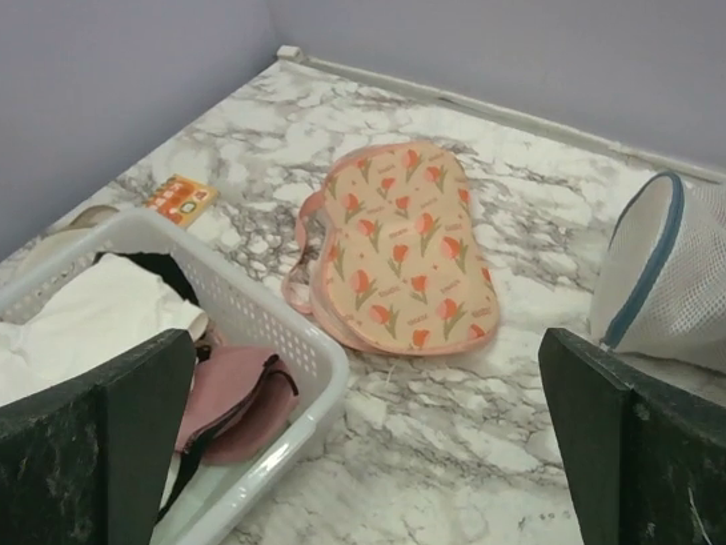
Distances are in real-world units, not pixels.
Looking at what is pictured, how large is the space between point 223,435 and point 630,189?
528mm

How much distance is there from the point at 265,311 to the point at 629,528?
438 millimetres

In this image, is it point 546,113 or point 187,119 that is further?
point 187,119

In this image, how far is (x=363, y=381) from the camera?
0.56 m

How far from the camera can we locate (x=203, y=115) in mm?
921

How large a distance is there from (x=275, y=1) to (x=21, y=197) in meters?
0.51

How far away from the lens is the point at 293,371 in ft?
1.68

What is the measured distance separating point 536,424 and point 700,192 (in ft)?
0.80

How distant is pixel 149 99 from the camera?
892 mm

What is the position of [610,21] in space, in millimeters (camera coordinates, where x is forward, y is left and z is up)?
(643, -284, 287)

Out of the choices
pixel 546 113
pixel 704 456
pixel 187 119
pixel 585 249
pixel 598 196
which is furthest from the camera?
pixel 187 119

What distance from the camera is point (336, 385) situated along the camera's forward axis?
443mm

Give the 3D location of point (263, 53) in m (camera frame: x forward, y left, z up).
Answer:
(1.032, 0.177, 0.389)

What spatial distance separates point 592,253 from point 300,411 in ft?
1.16

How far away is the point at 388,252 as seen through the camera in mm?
632

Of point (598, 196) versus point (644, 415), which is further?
point (598, 196)

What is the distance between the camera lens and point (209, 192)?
781 mm

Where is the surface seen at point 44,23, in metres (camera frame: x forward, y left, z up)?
(0.739, 0.402, 0.315)

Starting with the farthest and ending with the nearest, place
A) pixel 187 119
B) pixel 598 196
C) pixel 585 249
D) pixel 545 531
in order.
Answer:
pixel 187 119
pixel 598 196
pixel 585 249
pixel 545 531

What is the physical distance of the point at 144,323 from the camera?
541 mm

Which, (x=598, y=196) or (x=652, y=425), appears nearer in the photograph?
(x=652, y=425)

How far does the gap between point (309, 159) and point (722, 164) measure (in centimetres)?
52.5

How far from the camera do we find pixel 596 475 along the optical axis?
0.355 ft
